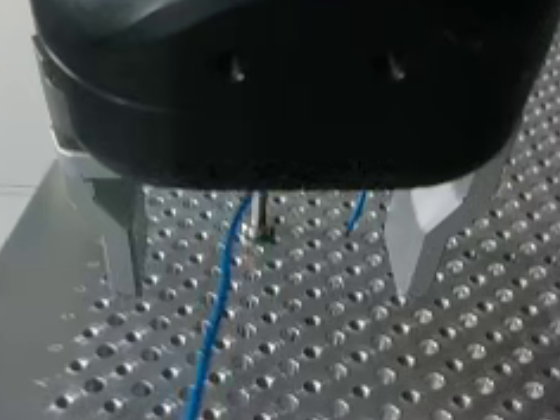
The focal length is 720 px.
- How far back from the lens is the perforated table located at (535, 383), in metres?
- 0.313 metres
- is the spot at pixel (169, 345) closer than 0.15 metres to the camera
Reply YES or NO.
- NO
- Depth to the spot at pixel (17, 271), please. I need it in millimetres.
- 353 millimetres
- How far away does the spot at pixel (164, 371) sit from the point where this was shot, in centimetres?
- 30.4 centimetres
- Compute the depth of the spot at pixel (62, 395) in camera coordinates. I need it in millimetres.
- 289 millimetres
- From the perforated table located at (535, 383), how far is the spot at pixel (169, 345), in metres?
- 0.156 metres
